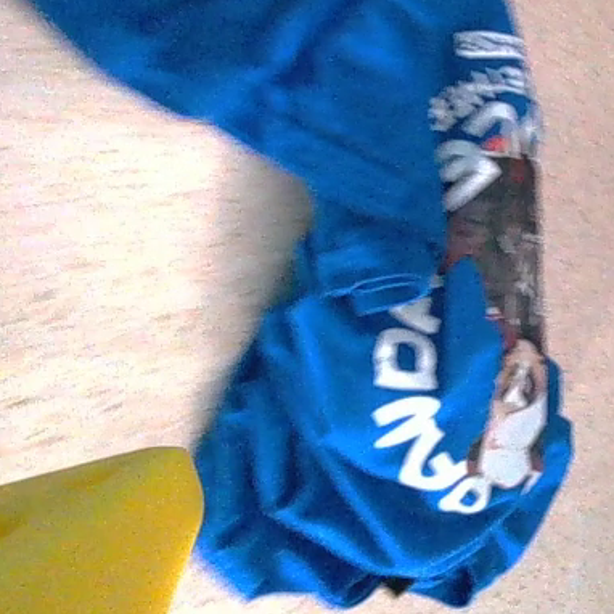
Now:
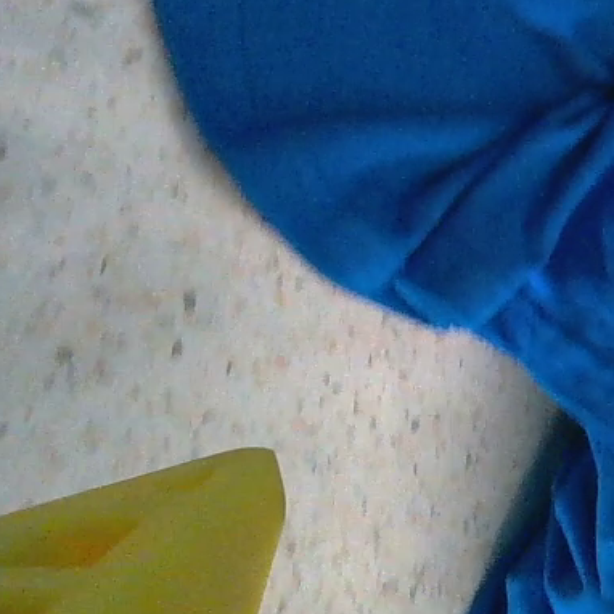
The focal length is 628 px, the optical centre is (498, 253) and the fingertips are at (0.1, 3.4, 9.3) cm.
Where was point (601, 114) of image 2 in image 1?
out of view
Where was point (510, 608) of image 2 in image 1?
[264, 336]
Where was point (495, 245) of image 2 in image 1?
[227, 52]
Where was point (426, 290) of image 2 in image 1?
[174, 79]
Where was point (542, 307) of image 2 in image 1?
[275, 109]
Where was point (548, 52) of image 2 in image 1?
out of view
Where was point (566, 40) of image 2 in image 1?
out of view
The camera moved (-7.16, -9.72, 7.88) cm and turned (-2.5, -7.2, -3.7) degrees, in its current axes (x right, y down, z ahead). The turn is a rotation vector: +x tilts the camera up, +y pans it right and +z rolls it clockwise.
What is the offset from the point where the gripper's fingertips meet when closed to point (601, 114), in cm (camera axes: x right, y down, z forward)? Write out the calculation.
Same point in image 1: out of view, so can't triangulate
Depth by eye ≈ 20.3 cm
Right of the camera = (x − centre x) × depth / focal length = (601 − 498) × 20.3 / 628 = 3.3 cm
Down from the camera = (y − centre y) × depth / focal length = (114 − 253) × 20.3 / 628 = -4.5 cm
Offset = (right, down, depth) − fingertips = (3.3, -4.5, 20.3) − (0.1, 3.4, 9.3) = (3.2, -7.9, 11.0) cm
Between the fingers? no
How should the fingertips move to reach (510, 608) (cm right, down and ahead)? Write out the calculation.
Same point in image 1: (264, 336)
Lens distortion: small
Corrected for the turn = (264, 336) rotated by (2.5, 7.2, 3.7) degrees = (347, 294)
Parallax in y = 294 − 608 = -314 px
Pixels from centre = 294 − 253 = 41 px
Depth = (focal length × move down − pixels from centre × move ahead) / parallax = (628 × (-9.72) − 41 × 7.88) / (-314) = (-6104.16 − 323.08) / (-314) = -6427.24 / (-314) = 20.5 cm
Right of the camera ≈ 0.4 cm
Down from the camera ≈ 11.8 cm
Offset = (right, down, depth) − fingertips = (0.4, 11.8, 20.5) − (0.1, 3.4, 9.3) = (0.3, 8.4, 11.2) cm
Between the fingers? no
